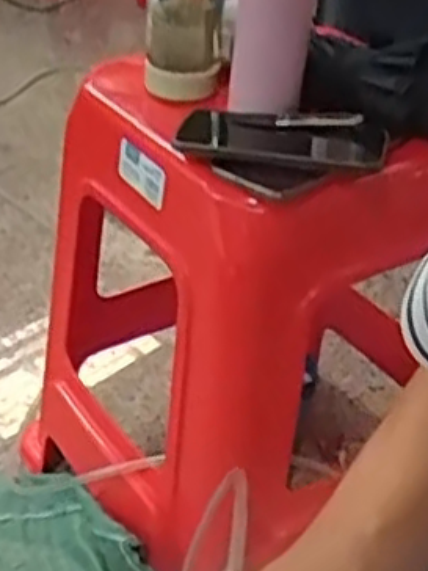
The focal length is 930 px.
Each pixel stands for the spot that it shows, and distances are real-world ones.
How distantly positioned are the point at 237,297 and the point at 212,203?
7.5 centimetres

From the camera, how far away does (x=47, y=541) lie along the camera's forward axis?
3.286 feet

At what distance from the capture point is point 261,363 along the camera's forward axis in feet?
2.428

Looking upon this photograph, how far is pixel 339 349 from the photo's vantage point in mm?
1248

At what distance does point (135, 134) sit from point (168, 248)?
9.6cm

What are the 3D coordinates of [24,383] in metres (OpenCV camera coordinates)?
(-0.304, 0.156, 1.467)

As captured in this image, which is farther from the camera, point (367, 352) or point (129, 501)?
point (367, 352)

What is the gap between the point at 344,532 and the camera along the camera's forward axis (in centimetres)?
38.9

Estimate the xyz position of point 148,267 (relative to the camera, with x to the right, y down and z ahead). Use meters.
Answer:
(-0.103, -0.027, 1.460)

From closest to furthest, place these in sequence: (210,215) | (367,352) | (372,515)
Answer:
1. (372,515)
2. (210,215)
3. (367,352)

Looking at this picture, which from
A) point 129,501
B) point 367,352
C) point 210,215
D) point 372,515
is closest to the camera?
point 372,515

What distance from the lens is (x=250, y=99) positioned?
74.8 cm

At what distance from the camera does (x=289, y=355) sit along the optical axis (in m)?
0.750

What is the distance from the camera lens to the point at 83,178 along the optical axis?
83.7 cm

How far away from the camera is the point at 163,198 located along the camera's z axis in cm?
76.2

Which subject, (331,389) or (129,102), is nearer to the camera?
(129,102)

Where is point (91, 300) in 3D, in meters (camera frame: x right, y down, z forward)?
(-0.134, 0.017, 1.019)

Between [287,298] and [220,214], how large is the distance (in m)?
0.084

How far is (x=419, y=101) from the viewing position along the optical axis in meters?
0.737

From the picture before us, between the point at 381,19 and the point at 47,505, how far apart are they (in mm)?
980

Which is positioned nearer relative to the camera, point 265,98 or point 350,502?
point 350,502

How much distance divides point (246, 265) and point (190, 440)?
159 mm

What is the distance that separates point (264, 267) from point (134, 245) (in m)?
0.707
